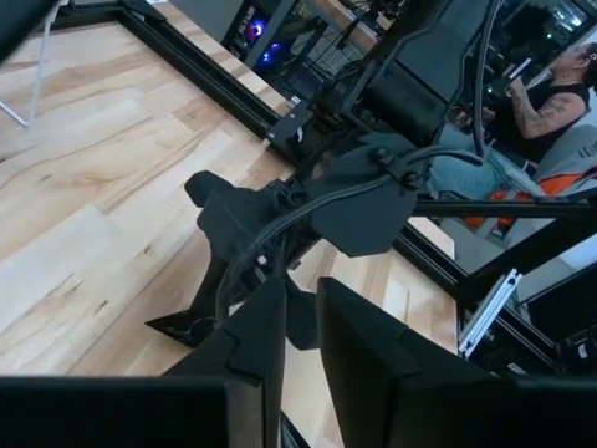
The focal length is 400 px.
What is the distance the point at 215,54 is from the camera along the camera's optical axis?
757 mm

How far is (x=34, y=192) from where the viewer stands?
0.362 metres

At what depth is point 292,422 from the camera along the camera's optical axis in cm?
37.6

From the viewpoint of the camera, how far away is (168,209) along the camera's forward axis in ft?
1.473

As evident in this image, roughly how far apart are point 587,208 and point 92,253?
61.9 centimetres

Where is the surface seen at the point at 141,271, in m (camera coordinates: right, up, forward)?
(-0.152, -0.046, 0.378)

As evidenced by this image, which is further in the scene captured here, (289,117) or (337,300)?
(289,117)

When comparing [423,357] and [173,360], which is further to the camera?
[173,360]

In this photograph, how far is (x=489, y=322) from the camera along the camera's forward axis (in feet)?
2.085

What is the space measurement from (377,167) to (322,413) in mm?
266

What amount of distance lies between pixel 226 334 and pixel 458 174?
2.111m

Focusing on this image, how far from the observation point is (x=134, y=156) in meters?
0.472

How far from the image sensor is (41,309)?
30.3 centimetres

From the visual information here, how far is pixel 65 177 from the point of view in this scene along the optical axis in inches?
15.46

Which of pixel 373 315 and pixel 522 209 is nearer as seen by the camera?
pixel 373 315

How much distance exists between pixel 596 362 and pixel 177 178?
73.8 centimetres

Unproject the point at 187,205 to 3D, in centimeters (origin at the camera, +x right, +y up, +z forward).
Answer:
(-13.3, 2.1, 47.1)
